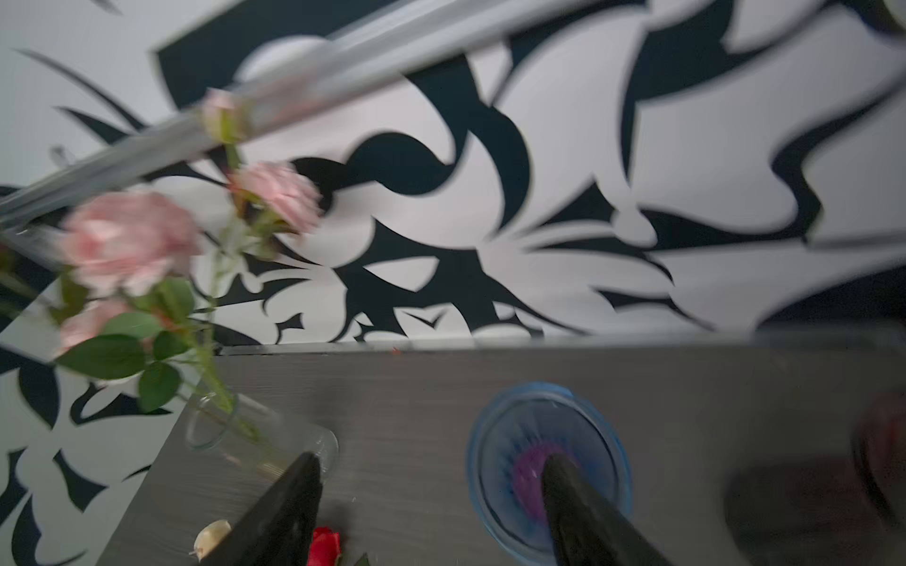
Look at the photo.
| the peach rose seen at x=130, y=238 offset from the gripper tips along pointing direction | 0.138m |
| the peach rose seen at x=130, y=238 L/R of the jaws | Left |
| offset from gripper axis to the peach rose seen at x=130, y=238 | Left by 0.195m, up by 0.021m |
